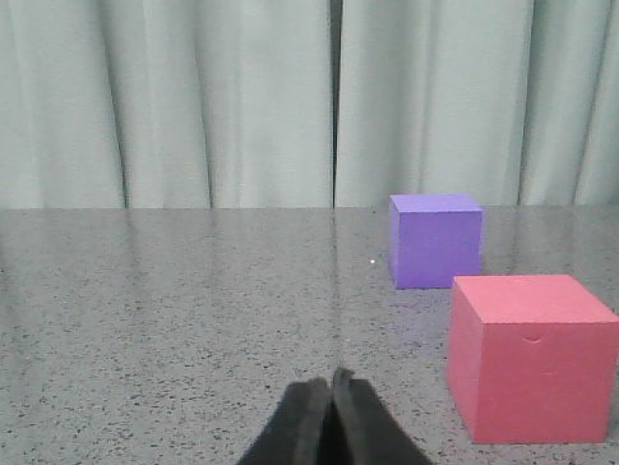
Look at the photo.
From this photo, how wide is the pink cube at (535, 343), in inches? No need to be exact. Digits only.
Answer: 3
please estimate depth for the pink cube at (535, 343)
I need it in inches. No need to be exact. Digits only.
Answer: 11
